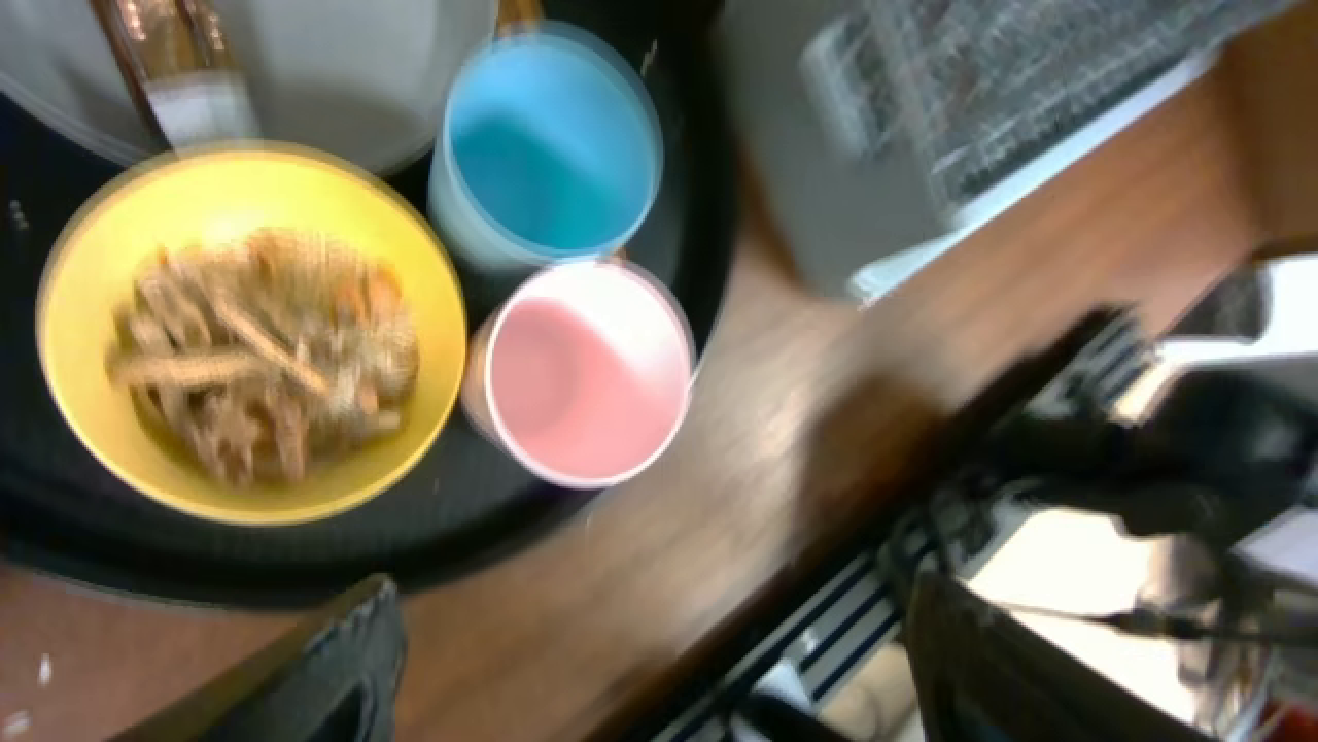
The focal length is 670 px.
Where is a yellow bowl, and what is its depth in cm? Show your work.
Location: (194, 198)
Edge pixels: (235, 151), (267, 524)
Span in the image = √((267 - 235)² + (524 - 151)²) = 374 px
True span ≈ 12.1 cm
Distance = focal length · true span / span in the image = 670 · 12.1 / 374 = 21.7 cm
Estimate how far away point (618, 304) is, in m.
0.263
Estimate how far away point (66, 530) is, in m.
0.223
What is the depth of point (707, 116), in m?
0.351
